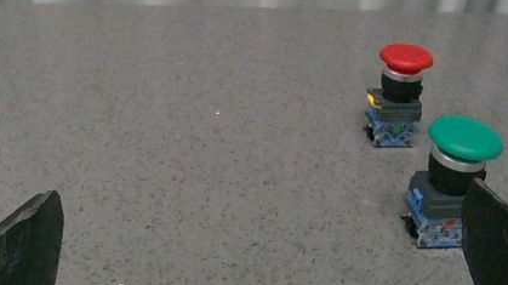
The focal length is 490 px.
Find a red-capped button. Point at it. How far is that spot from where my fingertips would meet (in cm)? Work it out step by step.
Where the fingertips would meet: at (258, 188), depth ≈ 10.2 cm
Red-capped button: at (405, 57), depth ≈ 35.6 cm
Ahead = object depth − fingertip depth = 35.6 − 10.2 = 25.4 cm
Right of the fingertips ≈ 13.4 cm
Down from the fingertips ≈ -5.0 cm
Total distance = √(ahead² + right² + down²) = √(25.4² + 13.4² + (-5.0)²) = 29.1 cm
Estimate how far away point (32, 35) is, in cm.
59.0
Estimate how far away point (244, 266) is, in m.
0.280
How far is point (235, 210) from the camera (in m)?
0.321
